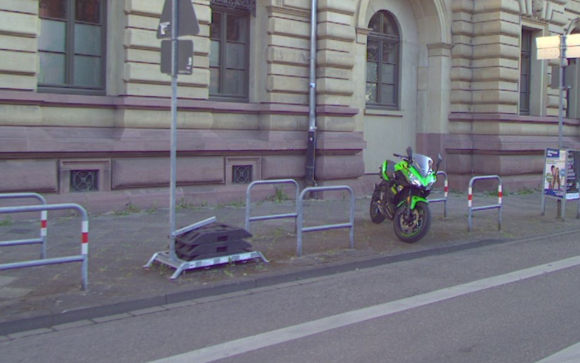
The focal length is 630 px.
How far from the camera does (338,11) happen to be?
12579 millimetres

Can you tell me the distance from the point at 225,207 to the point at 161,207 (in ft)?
3.51

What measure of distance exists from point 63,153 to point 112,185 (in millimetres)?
915

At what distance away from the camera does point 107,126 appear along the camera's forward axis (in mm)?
10293

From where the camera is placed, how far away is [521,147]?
15253 millimetres

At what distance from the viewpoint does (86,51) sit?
1017cm

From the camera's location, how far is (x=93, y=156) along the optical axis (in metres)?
9.76

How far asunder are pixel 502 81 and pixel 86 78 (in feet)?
31.4

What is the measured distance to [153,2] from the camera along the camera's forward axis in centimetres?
1010

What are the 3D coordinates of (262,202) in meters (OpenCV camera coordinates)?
(-0.48, 0.35, 11.36)

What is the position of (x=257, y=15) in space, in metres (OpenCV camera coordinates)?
(-0.62, -3.11, 12.12)

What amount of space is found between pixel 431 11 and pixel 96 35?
26.6ft

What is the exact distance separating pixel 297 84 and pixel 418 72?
14.0ft

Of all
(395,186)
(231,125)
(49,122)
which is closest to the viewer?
(395,186)

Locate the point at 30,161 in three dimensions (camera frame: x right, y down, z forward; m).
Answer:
(-3.73, -0.28, 9.08)

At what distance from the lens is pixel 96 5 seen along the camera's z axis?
10729 millimetres

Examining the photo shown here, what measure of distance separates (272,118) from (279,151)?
0.63 m

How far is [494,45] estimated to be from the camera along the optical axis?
14.8m

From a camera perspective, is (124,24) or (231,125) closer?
(124,24)

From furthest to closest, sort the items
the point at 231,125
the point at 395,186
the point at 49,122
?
the point at 231,125
the point at 49,122
the point at 395,186

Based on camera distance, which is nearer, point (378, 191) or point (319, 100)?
point (378, 191)

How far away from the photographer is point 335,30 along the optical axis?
1244 centimetres

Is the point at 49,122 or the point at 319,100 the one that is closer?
the point at 49,122
